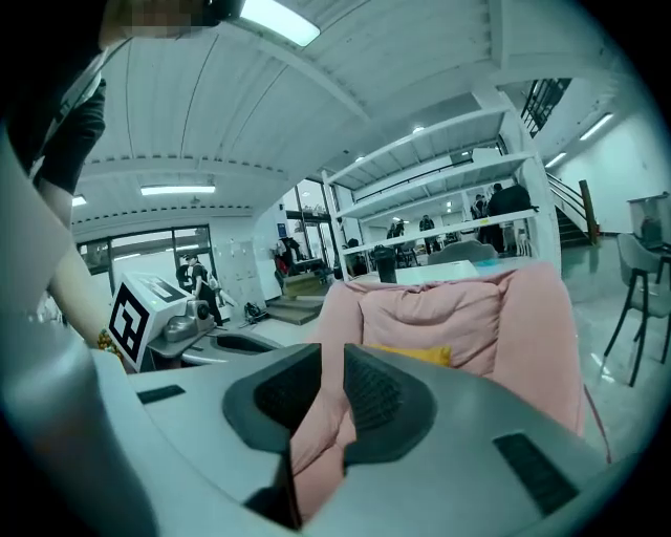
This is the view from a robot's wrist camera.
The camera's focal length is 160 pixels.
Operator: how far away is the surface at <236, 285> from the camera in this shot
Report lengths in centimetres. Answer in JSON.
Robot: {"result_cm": 349.7}
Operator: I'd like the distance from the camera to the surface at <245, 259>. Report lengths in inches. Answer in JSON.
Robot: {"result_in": 147.5}
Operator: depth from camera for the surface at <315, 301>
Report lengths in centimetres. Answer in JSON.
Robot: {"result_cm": 326.0}
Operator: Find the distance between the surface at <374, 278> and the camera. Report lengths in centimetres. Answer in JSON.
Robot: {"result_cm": 172.0}
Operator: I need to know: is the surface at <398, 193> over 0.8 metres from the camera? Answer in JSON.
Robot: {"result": true}
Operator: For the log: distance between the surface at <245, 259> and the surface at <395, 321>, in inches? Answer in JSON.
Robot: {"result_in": 162.8}
